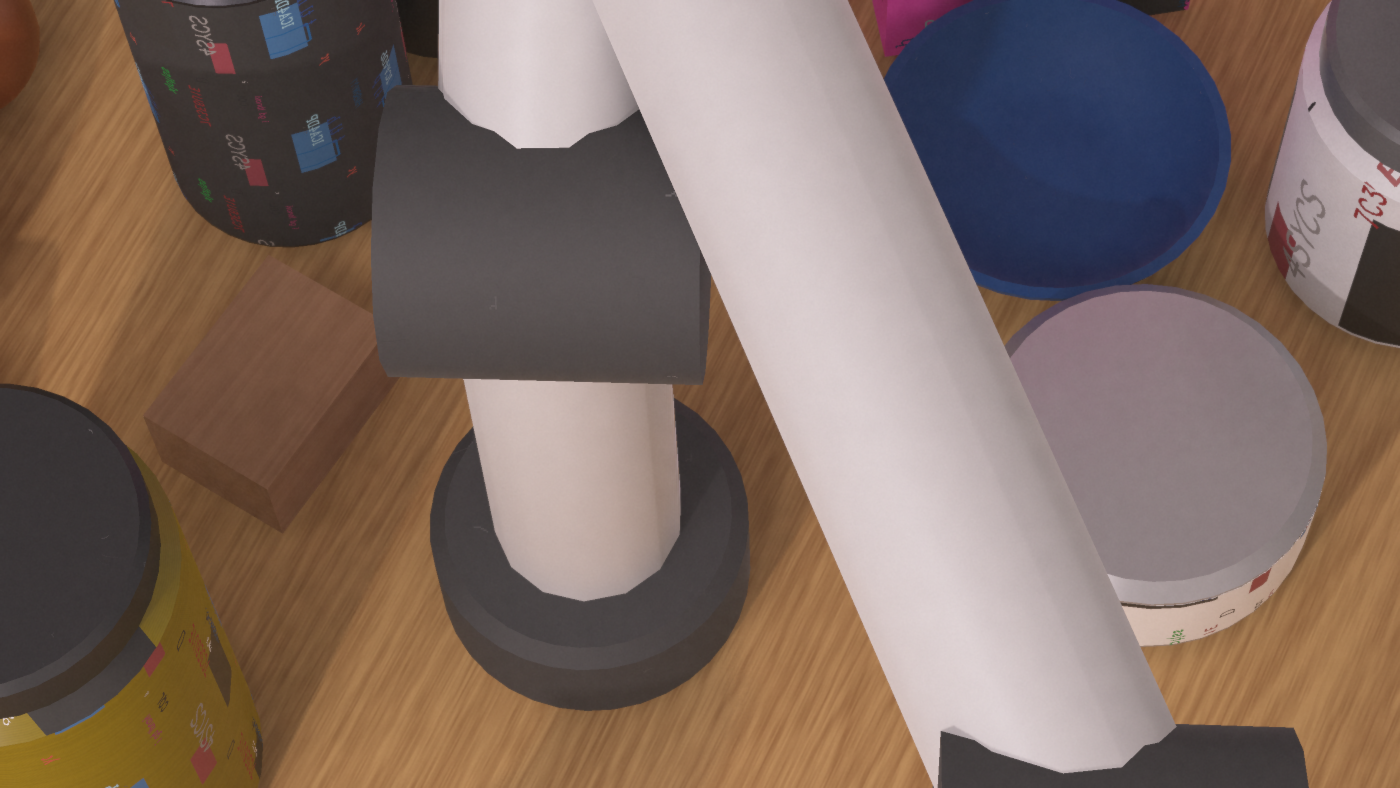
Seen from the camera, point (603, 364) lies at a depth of 24.7 in.
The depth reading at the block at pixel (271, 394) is 31.1 in.
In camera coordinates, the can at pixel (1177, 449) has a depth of 30.2 in.
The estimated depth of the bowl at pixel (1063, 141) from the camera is 33.1 in.
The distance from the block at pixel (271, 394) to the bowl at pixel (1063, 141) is 8.5 in.
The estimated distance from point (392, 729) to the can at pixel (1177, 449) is 7.9 in.
